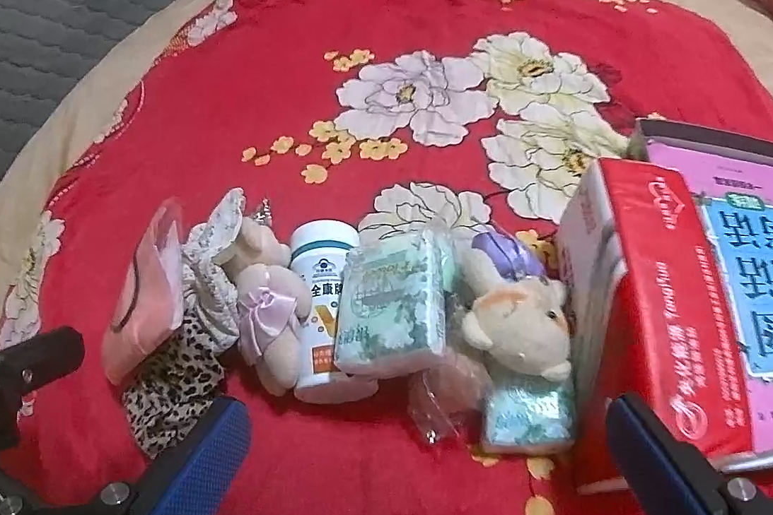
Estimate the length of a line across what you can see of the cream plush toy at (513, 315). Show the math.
True size ~ 4.8 cm
Endpoints: (495, 360), (530, 276)
Size in the image = sqrt((530 - 495)**2 + (360 - 276)**2) = 91 px
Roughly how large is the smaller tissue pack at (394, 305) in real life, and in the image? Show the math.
True size ~ 7.6 cm
Endpoints: (387, 377), (401, 235)
Size in the image = sqrt((401 - 387)**2 + (377 - 235)**2) = 143 px
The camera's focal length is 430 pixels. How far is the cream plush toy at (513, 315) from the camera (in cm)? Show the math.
Distance from the camera = focal length * true size / size in the image = 430 * 4.8 / 91 = 22.7 cm
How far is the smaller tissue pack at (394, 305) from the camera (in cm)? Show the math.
Distance from the camera = focal length * true size / size in the image = 430 * 7.6 / 143 = 22.9 cm
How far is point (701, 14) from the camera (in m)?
0.586
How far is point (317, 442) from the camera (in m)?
0.232
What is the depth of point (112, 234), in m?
0.318
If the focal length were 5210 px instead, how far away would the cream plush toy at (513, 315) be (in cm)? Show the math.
Distance from the camera = focal length * true size / size in the image = 5210 * 4.8 / 91 = 274.8 cm
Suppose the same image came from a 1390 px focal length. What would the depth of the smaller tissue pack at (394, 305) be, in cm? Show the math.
Distance from the camera = focal length * true size / size in the image = 1390 * 7.6 / 143 = 73.9 cm
